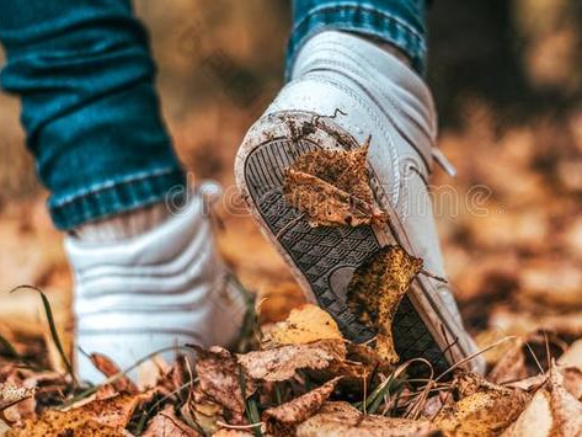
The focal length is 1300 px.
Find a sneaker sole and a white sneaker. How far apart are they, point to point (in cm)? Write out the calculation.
Sneaker sole: pixel (332, 243), depth ≈ 91.7 cm
White sneaker: pixel (399, 174), depth ≈ 93.8 cm
Offset in the image plane ≈ 6.9 cm
Depth offset = 93.8 - 91.7 = 2.1 cm
Total distance = √(offset in the image plane² + depth offset²) = √(6.9² + 2.1²) = 7.2 cm
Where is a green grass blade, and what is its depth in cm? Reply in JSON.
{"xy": [52, 330], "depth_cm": 99.6}
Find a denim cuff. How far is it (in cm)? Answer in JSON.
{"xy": [361, 26], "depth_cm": 98.5}
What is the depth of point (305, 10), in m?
1.02
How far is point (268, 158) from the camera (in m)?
0.89
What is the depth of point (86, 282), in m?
1.06
